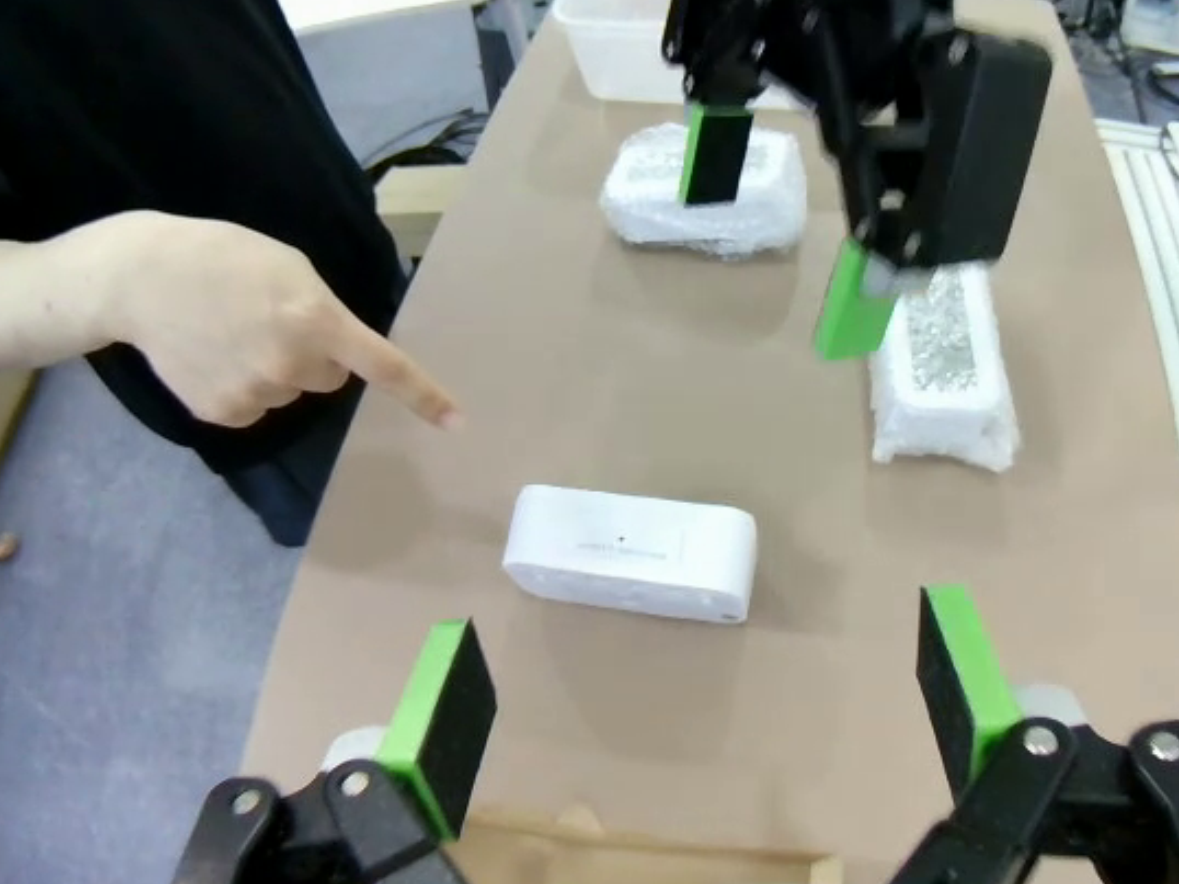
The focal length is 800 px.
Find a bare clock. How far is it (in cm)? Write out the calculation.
Position in the image: (630, 551)
Edge pixels: (506, 540), (754, 568)
Size in pixels = sqrt((754 - 506)^2 + (568 - 540)^2) = 250 px
True size: about 13.4 cm
Depth = focal length * true size / size in pixels = 800 * 13.4 / 250 = 42.9 cm
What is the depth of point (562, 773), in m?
0.414
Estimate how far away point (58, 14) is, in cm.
33.1
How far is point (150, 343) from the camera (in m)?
0.297
